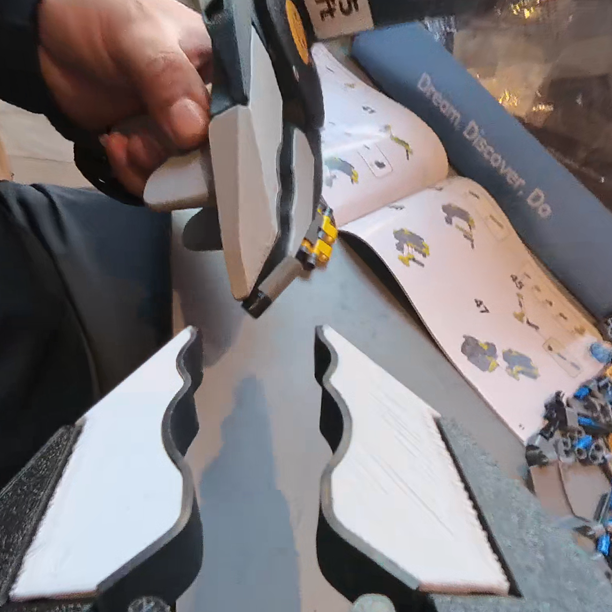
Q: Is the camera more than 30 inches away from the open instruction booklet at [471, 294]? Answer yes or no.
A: No.
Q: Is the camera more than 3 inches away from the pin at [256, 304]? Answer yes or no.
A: Yes.
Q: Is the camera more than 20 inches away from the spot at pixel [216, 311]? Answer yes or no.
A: No.
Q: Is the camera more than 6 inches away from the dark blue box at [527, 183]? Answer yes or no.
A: Yes.
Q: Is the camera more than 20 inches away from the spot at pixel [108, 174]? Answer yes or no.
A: No.
